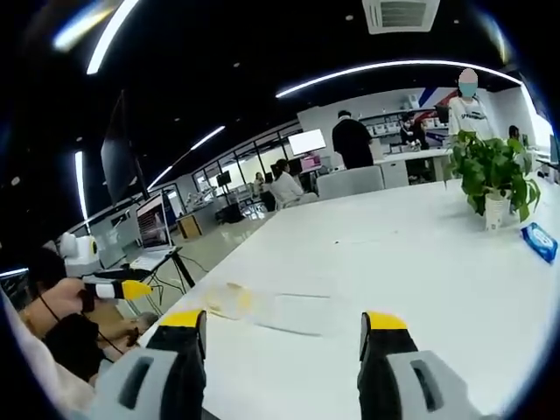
the surface at (332, 104) camera depth: 3.77 meters
3D distance between the lid located at (297, 312) and the surface at (155, 263): 0.57 meters
3D dist the surface at (292, 326) to the surface at (285, 220): 0.77 meters
estimated depth of the lid located at (297, 312): 0.37 meters
camera range to the surface at (292, 326): 0.33 meters
the surface at (155, 263) depth (from camera): 0.58 meters
